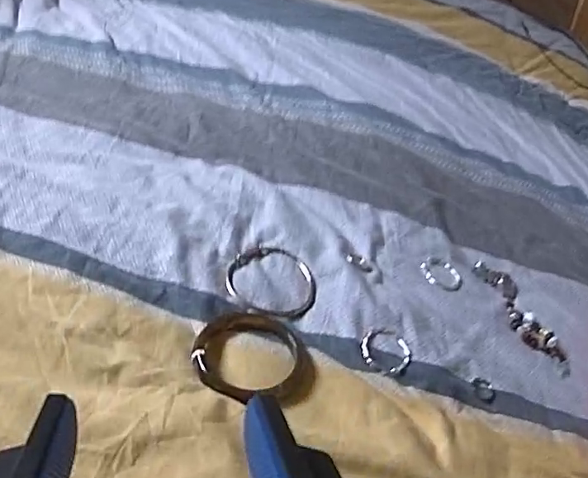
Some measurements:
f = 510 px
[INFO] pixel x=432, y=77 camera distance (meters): 0.96
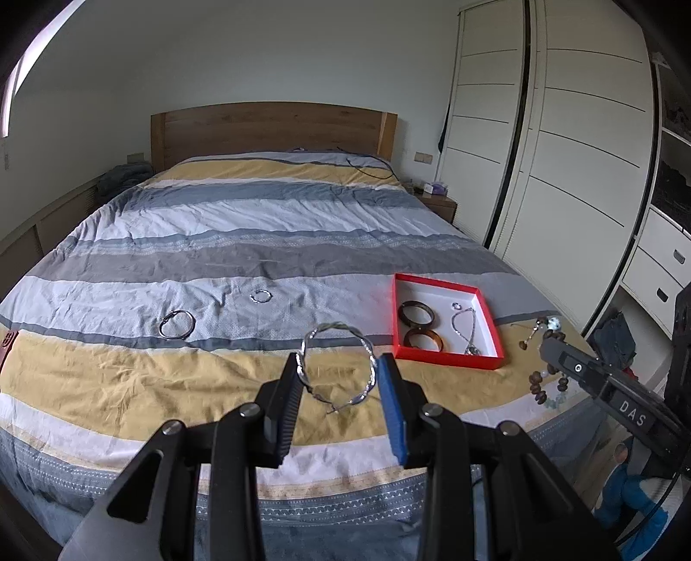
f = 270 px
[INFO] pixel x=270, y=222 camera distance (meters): 0.81
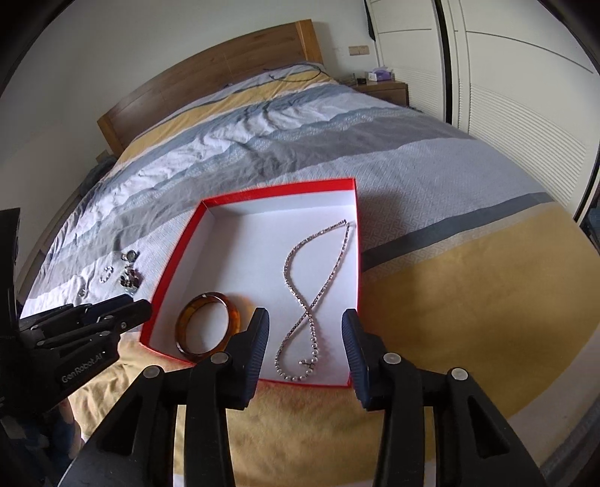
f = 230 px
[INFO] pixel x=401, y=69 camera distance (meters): 1.15
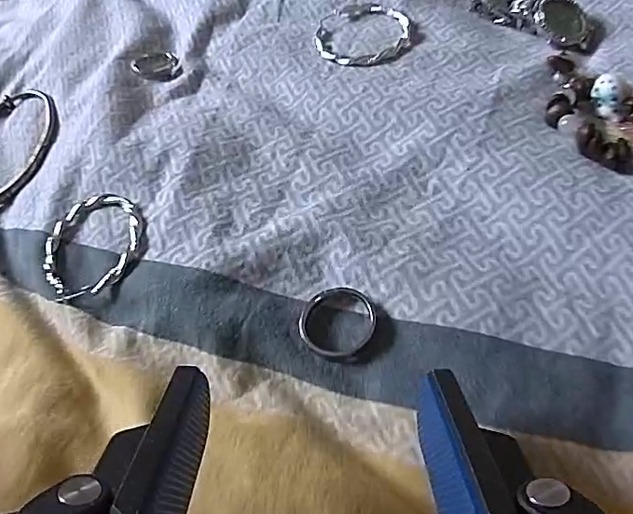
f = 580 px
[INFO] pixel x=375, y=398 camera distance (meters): 0.14
